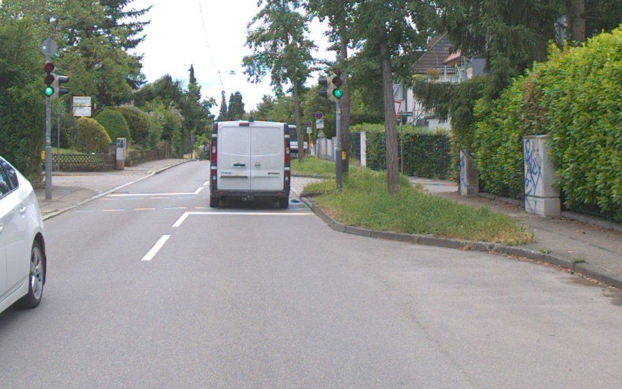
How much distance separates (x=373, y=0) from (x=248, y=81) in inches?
1056

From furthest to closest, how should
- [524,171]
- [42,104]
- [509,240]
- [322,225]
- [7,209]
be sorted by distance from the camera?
[42,104] → [524,171] → [322,225] → [509,240] → [7,209]

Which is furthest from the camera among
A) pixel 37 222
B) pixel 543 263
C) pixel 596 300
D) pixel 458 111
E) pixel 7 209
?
pixel 458 111

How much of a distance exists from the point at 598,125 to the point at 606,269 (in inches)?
191

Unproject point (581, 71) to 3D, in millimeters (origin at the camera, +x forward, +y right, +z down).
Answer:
(15591, 4534, -1967)

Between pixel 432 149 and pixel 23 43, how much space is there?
18.7 meters

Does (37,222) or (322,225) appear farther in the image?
(322,225)

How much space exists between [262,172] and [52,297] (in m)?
11.4

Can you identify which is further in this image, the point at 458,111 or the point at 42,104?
the point at 42,104

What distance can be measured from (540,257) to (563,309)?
137 inches

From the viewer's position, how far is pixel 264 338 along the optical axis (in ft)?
23.8

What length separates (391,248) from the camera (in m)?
13.2

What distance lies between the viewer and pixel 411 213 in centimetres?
1465

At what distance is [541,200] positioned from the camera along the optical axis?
1759 centimetres

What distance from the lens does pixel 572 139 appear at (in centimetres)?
1633

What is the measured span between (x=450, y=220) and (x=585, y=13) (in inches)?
485

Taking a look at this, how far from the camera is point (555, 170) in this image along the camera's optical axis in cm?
1723

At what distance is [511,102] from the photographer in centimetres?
2025

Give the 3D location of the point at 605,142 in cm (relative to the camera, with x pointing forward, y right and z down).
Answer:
(1481, 465, -80)

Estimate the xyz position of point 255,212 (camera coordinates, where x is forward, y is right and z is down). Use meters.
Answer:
(19.87, -1.20, 0.37)

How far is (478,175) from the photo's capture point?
2312 cm

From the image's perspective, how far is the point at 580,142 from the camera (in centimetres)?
1577

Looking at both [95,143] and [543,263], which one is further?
[95,143]
